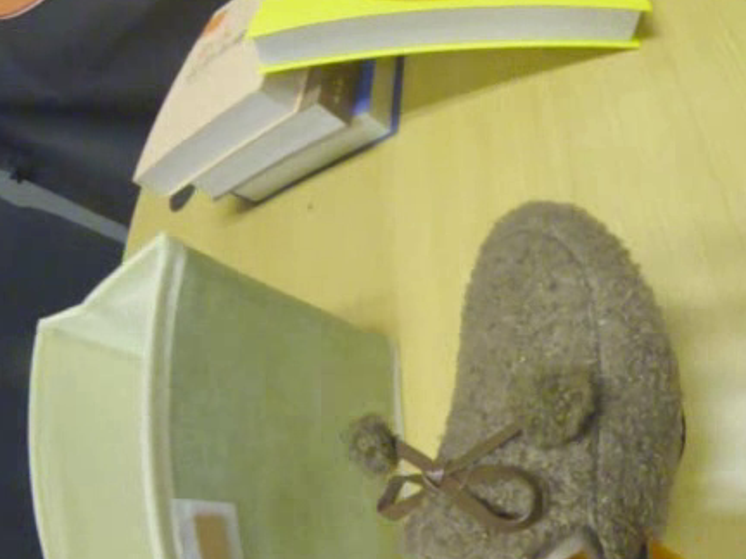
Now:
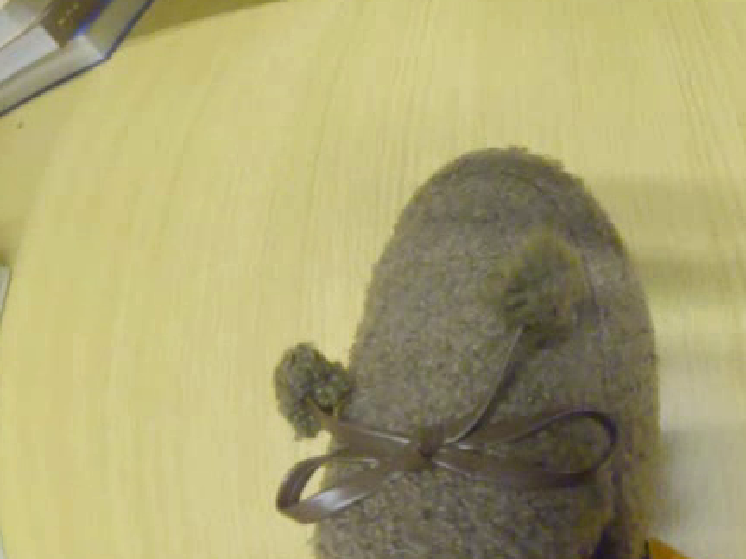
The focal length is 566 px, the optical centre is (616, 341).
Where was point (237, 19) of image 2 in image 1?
[539, 84]
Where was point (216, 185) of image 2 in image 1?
[644, 231]
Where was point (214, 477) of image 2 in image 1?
out of view
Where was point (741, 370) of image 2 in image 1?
out of view
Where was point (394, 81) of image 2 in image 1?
out of view
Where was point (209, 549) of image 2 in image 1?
out of view
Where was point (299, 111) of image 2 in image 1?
[688, 163]
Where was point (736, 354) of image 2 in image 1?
out of view
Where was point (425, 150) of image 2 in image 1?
out of view
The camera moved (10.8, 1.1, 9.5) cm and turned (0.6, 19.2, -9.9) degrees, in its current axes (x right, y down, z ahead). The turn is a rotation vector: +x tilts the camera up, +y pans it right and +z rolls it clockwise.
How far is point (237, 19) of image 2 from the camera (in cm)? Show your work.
In image 1: (539, 84)
Lens distortion: too large to triangulate
Depth by eye ≈ 24.9 cm
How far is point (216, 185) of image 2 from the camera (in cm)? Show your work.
In image 1: (644, 231)
Lens distortion: too large to triangulate
Depth by eye ≈ 20.3 cm
